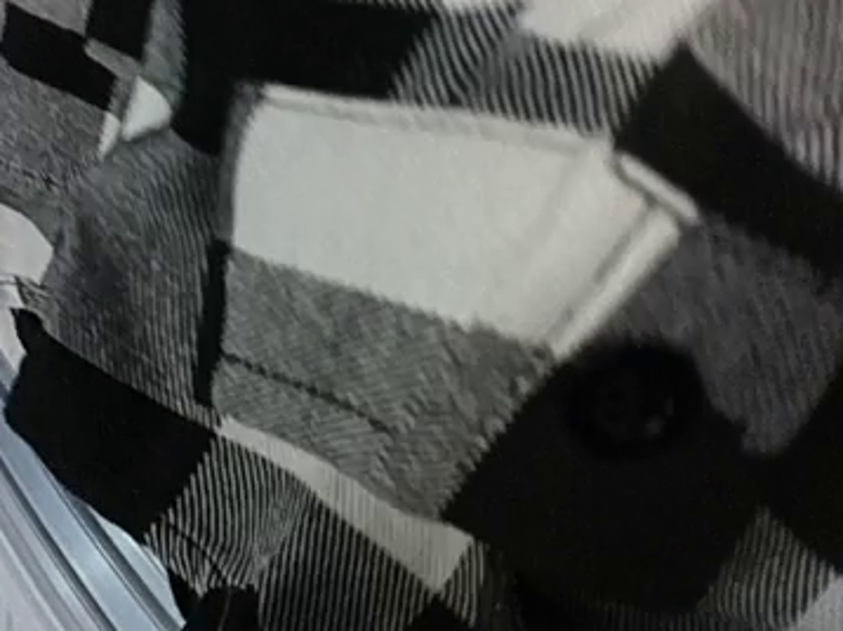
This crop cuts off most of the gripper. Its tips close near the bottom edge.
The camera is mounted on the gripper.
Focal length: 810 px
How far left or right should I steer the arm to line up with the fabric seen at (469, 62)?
right 1.3 cm

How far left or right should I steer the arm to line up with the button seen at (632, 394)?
right 2.6 cm

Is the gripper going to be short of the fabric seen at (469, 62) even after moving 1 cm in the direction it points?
yes

